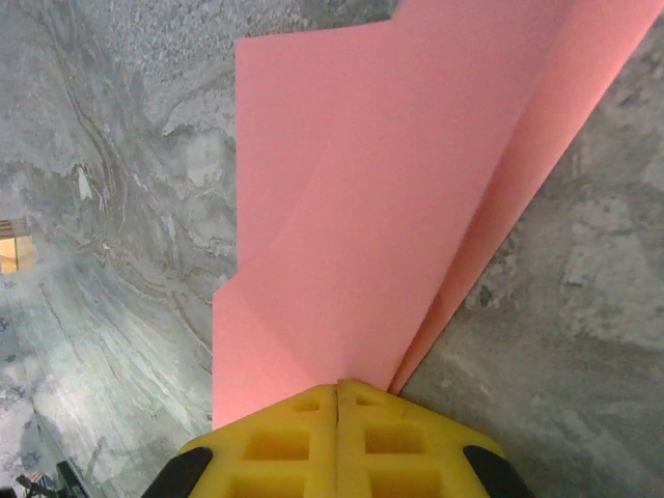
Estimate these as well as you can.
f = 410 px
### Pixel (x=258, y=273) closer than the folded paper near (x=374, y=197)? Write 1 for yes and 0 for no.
0

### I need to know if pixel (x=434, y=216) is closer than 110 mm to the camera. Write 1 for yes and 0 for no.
1

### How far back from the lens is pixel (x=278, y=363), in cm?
10.9 cm

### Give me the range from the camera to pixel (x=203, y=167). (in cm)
12.3 cm

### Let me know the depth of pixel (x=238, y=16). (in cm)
9.8 cm

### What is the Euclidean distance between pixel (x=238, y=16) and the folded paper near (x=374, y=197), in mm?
61 mm

